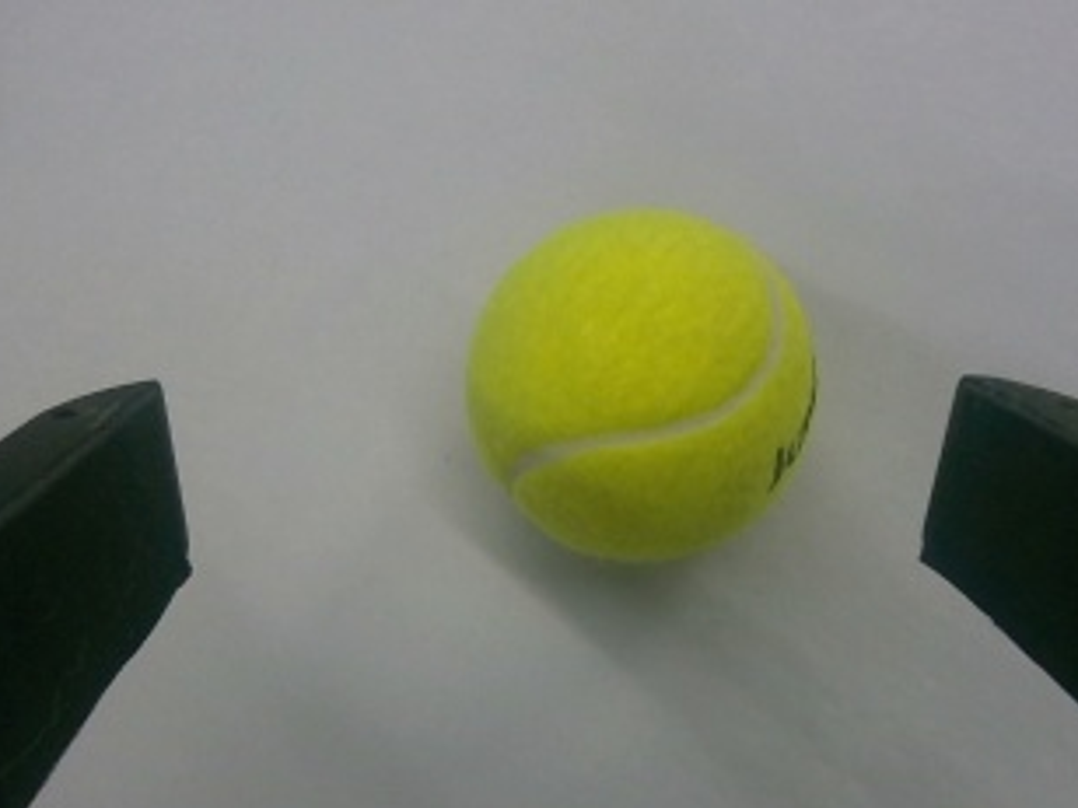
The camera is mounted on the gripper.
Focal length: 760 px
Looking at the tennis ball, how wide is it? Measure in mm. 58
Find the depth of the tennis ball. Measure in mm. 117
